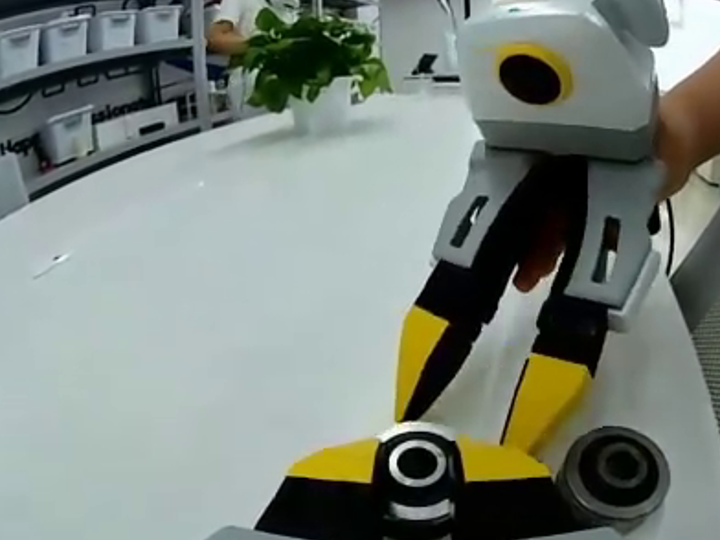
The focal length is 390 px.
Tell me the distance from the viewpoint to the little metal wheel near (417, 474). Measure in centimetres. Answer: Roughly 11.5 cm from the viewpoint.
Need depth of the spot at pixel (292, 362) from the camera. Measure in centimetres. Answer: Around 20.2 cm.
In this picture, how far from the camera is the spot at pixel (155, 175)? Measure in centimetres. Answer: Roughly 70.2 cm.
Estimate the distance from the camera to the spot at pixel (713, 274). Measure in centimetres. Answer: About 18.7 cm from the camera.
